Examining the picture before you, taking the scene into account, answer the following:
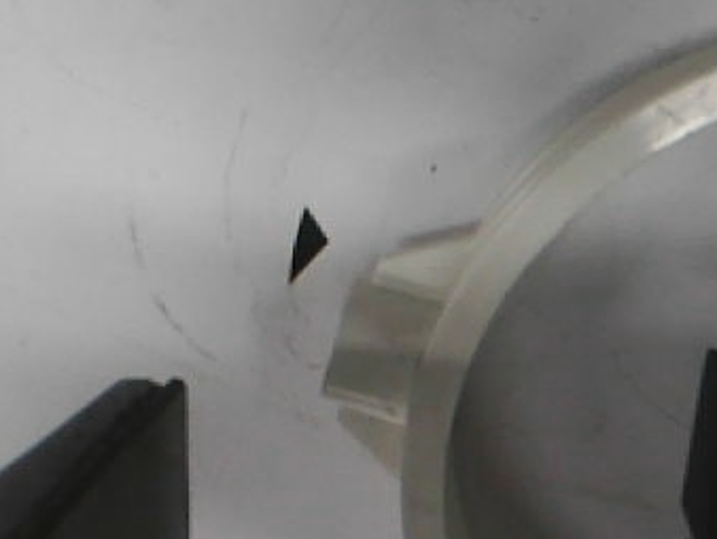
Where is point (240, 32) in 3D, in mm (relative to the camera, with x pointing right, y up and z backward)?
(-16, 33, -144)

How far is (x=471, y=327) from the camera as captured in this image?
0.13 metres

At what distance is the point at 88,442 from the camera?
4.04 inches

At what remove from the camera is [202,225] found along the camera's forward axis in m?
0.15

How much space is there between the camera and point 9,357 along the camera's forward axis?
16.1cm

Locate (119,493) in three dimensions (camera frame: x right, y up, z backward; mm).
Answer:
(-22, -21, -102)

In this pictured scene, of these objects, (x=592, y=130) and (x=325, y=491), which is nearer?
(x=592, y=130)

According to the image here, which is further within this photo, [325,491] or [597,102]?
[325,491]

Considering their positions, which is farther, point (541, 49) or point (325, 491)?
point (325, 491)

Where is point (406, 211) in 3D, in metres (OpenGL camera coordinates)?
(0.007, 0.008, -0.147)

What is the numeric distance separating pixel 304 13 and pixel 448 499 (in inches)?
2.76

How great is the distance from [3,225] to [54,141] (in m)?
0.01

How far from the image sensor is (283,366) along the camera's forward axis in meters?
0.16

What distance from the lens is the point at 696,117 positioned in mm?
132

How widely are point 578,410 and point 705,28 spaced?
57 millimetres

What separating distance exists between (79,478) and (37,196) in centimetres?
6.9

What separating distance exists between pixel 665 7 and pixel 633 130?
1.8 cm

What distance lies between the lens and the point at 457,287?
132mm

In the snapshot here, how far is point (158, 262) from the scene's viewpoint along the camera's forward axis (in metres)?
0.15

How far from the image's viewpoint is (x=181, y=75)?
14.7 cm
